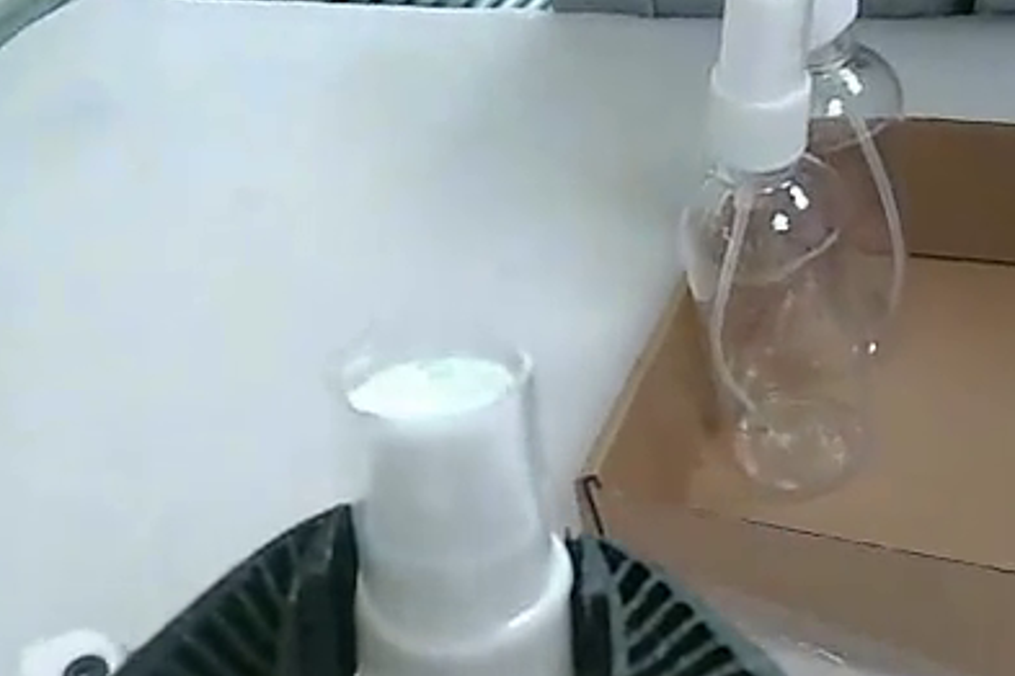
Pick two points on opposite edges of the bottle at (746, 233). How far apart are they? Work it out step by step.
True span ≈ 3.9 cm
Endpoints: (683, 245), (846, 216)
Apparent span = √((846 - 683)² + (245 - 216)²) = 166 px
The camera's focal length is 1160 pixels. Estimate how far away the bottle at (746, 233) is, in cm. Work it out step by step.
Distance = focal length · true span / apparent span = 1160 · 3.9 / 166 = 27.3 cm
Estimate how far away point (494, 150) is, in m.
0.488
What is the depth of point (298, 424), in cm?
40.4
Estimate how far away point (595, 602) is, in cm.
12.2
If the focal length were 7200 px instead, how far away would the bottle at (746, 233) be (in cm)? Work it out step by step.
Distance = focal length · true span / apparent span = 7200 · 3.9 / 166 = 169.2 cm
